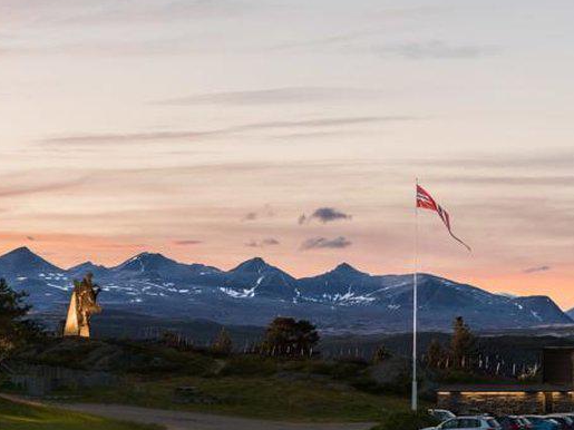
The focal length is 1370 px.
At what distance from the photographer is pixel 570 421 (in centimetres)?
7256

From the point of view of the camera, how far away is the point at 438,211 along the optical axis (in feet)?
235

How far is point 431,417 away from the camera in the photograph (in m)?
72.4

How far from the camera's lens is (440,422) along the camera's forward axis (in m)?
69.8

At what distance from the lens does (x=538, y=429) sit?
227ft

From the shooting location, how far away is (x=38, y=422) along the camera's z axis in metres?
74.9

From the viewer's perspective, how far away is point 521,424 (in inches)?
2669

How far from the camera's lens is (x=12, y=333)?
59988mm
